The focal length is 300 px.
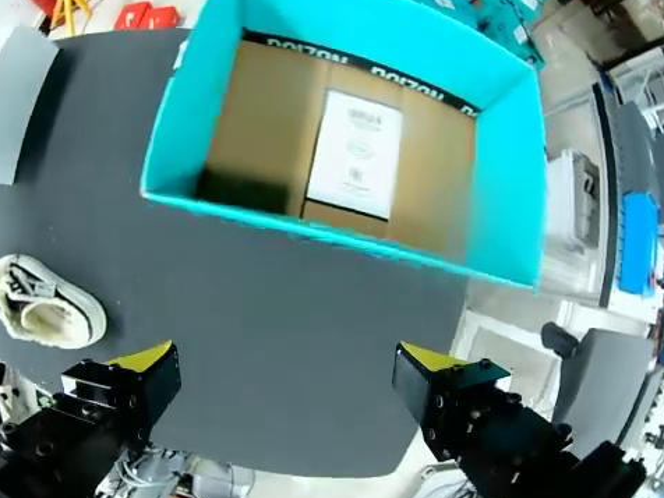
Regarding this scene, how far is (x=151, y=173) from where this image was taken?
0.201 meters

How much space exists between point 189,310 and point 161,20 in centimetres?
144.1

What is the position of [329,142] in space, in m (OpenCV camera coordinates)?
(0.000, -0.142, 0.378)

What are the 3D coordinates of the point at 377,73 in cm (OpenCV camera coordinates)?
(7.5, -25.7, 37.7)

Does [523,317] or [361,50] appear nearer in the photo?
[361,50]

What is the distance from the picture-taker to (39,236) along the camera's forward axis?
29.4 centimetres

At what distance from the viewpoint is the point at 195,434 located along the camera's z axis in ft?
1.155

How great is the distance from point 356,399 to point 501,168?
39.3 centimetres

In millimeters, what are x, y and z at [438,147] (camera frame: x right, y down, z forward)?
(165, -151, 408)

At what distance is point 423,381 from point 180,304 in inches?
13.64

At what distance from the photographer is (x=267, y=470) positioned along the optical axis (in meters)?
0.376

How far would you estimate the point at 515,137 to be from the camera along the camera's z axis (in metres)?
0.329

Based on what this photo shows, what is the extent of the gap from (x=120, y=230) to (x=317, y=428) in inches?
16.09

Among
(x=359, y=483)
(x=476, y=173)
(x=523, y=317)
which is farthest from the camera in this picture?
(x=359, y=483)

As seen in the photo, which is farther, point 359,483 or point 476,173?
point 359,483

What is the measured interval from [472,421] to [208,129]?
372 millimetres

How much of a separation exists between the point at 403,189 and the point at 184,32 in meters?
0.421

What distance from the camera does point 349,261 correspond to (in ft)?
1.272

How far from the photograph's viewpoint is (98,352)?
31.9 centimetres

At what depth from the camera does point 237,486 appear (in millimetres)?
779

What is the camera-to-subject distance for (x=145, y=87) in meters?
0.324

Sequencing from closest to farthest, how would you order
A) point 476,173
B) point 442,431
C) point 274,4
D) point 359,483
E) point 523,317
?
point 442,431, point 274,4, point 476,173, point 523,317, point 359,483

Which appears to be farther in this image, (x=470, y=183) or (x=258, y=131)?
(x=470, y=183)
